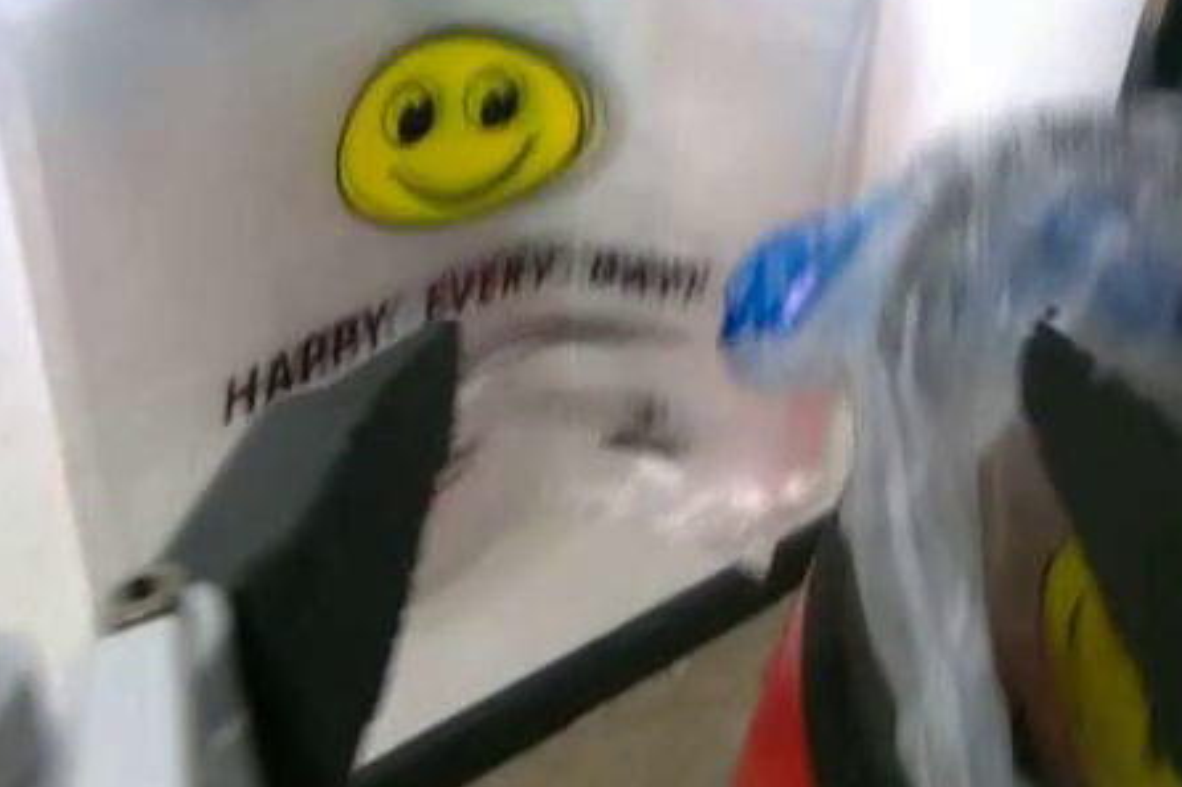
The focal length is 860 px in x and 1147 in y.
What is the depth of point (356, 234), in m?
0.332
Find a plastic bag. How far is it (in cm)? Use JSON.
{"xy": [552, 104], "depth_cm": 36.2}
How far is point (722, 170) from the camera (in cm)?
37.4
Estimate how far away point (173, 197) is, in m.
0.262
